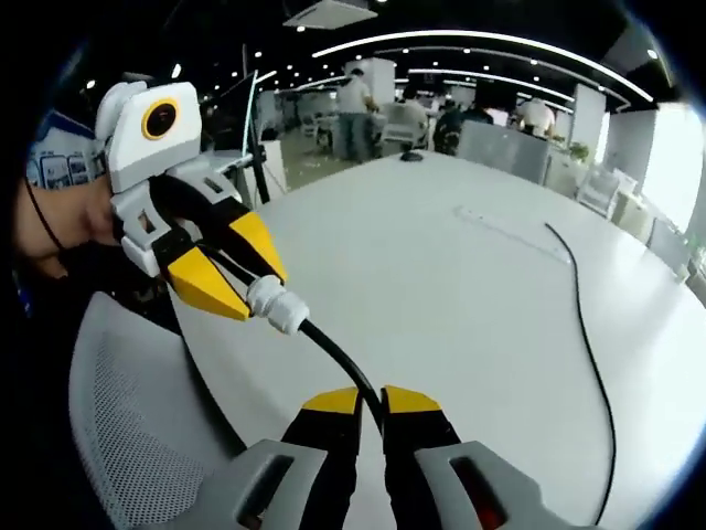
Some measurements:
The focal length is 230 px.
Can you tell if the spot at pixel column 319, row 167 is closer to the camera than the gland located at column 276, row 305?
No
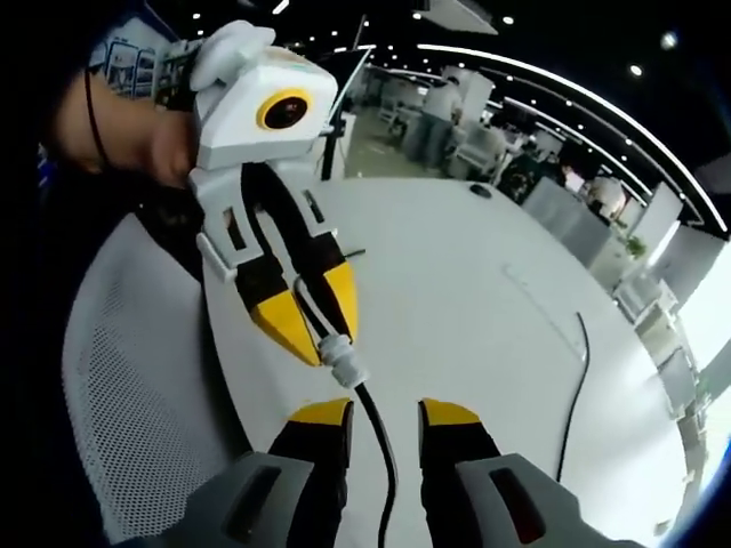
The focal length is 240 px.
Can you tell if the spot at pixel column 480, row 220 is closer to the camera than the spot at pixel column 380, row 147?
Yes
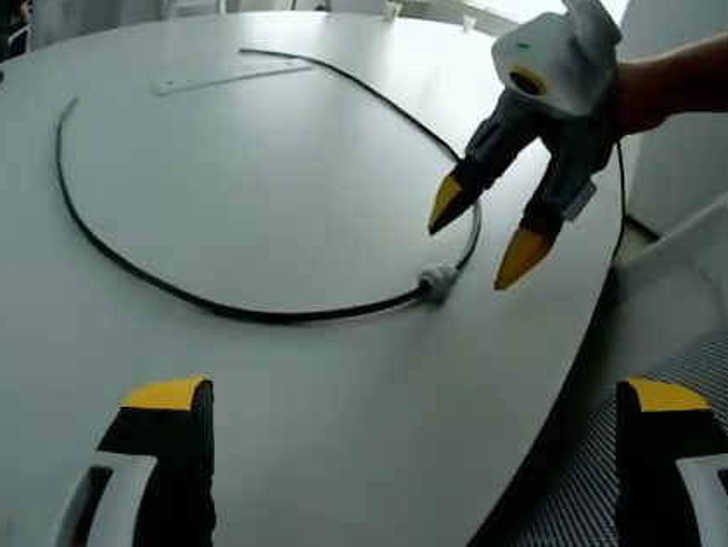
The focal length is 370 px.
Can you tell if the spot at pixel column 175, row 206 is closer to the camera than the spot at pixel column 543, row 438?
No
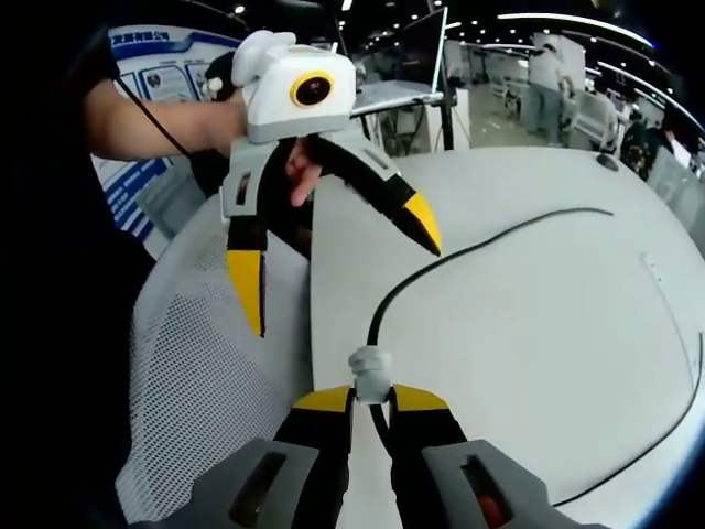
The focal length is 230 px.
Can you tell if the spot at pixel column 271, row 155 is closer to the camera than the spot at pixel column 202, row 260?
Yes
